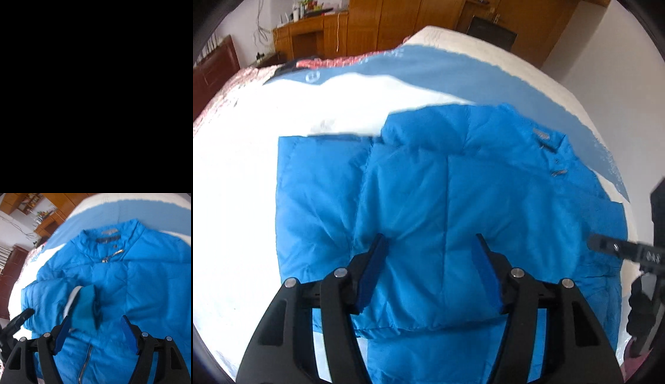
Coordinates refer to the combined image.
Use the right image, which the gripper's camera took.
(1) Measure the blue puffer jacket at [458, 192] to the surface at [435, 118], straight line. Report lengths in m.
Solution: 0.104 m
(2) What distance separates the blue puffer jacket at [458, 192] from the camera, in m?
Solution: 0.147 m
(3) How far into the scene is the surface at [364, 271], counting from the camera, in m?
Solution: 0.078 m
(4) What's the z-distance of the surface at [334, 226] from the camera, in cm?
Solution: 12.1 cm
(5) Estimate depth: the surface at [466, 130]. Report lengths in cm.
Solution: 21.2 cm
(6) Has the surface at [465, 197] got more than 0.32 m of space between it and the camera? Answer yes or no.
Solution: no
